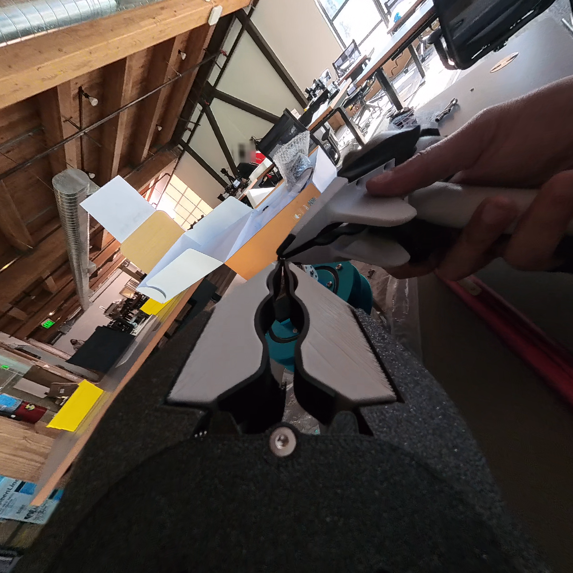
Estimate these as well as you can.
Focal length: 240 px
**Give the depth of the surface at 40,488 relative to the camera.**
86.5 cm

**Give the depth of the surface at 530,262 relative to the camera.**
12.8 cm

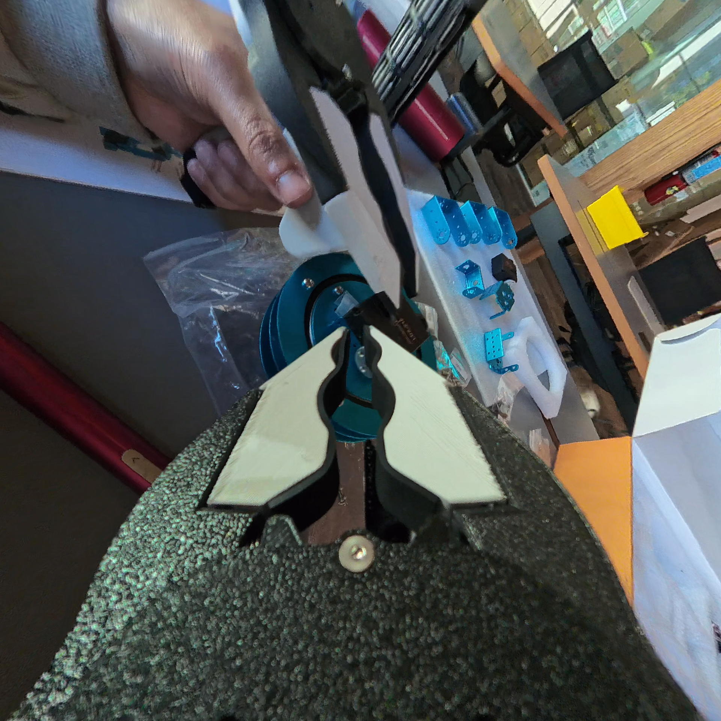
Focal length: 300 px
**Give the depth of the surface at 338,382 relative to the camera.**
10.4 cm

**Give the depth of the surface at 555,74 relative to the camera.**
198.4 cm

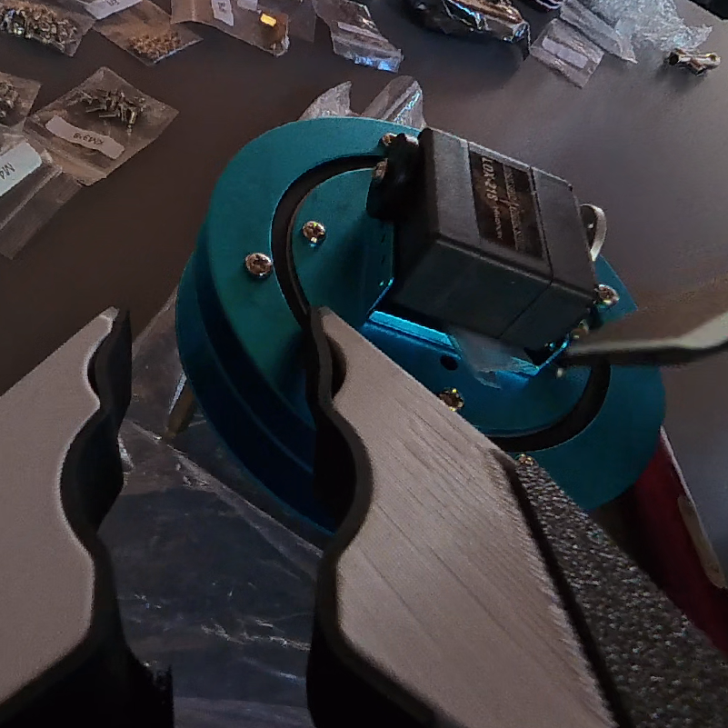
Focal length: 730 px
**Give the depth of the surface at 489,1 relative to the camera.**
44.7 cm

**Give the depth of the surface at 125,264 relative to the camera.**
23.8 cm

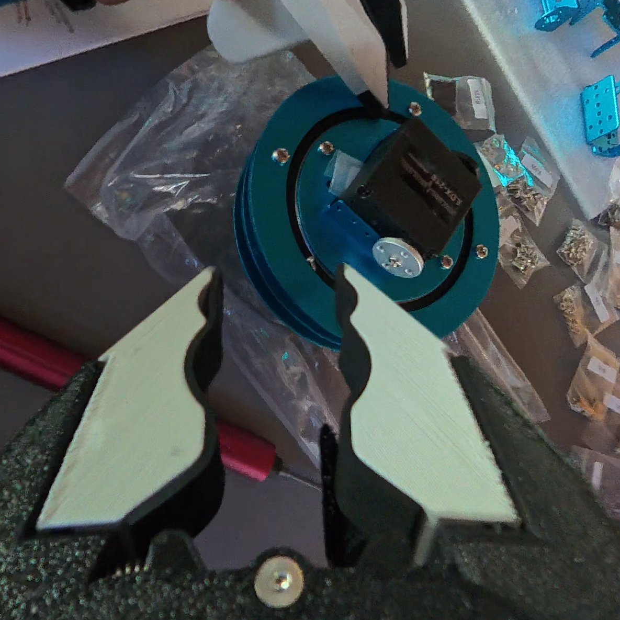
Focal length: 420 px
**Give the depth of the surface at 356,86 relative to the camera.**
17.1 cm

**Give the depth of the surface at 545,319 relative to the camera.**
31.1 cm

